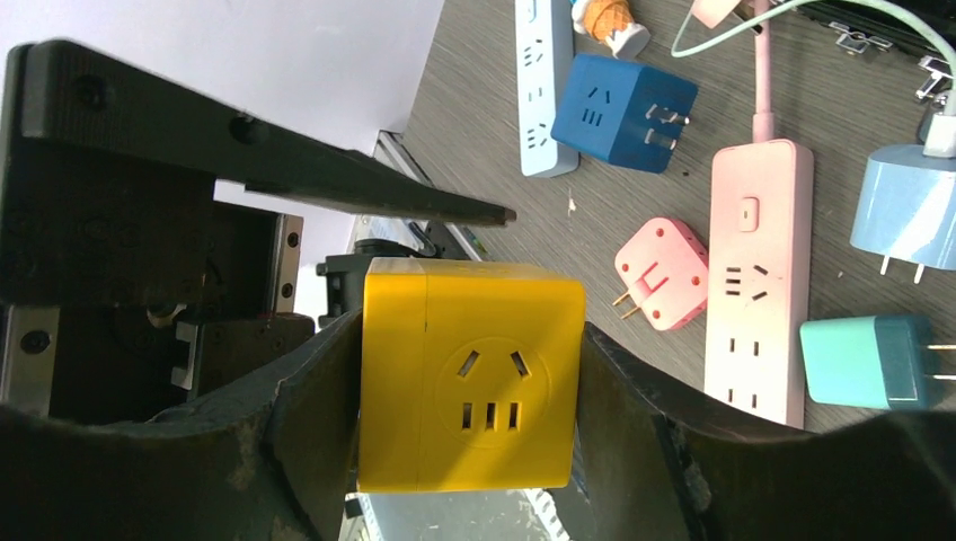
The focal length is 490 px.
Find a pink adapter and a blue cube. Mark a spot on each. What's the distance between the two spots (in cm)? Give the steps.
Pink adapter: at (662, 258), depth ≈ 31.6 cm
Blue cube: at (626, 106), depth ≈ 28.6 cm
Gap in the image plane ≈ 9.4 cm
Depth gap = 31.6 - 28.6 = 3.0 cm
Total distance = sqrt(gap in the image plane^2 + depth gap^2) = sqrt(9.4^2 + 3.0^2) = 9.9 cm
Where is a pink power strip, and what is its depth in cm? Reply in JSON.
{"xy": [761, 183], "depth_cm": 25.3}
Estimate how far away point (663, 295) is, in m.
0.316
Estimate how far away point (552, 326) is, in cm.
12.8
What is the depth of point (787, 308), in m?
0.244
